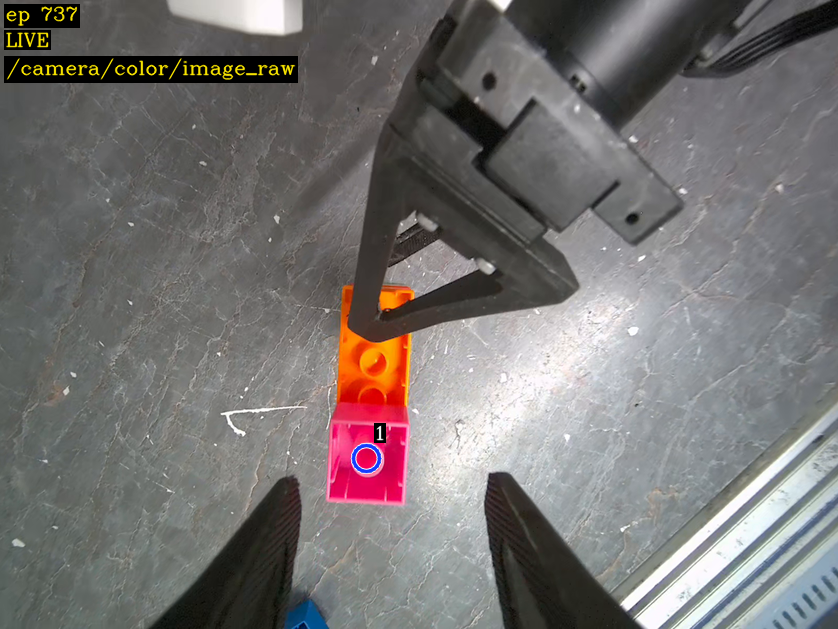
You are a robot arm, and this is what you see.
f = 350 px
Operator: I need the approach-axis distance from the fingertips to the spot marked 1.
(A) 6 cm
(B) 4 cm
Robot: B
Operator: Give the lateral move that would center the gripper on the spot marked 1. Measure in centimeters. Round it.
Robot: left by 1 cm
